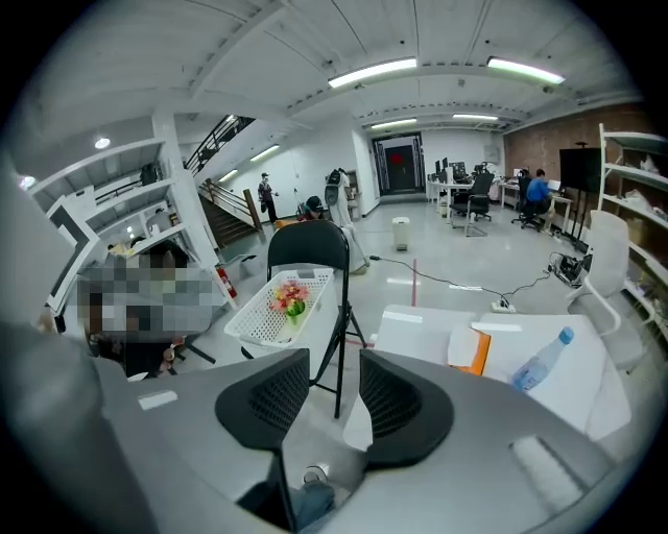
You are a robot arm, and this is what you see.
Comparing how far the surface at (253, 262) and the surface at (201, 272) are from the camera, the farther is the surface at (253, 262).
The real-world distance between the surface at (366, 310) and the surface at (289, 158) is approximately 4.92 m.
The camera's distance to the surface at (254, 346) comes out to 0.37 m.
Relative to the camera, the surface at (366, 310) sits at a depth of 1.21 m.
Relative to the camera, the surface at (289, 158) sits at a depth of 4.03 m.
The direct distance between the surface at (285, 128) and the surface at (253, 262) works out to 3.79 m.
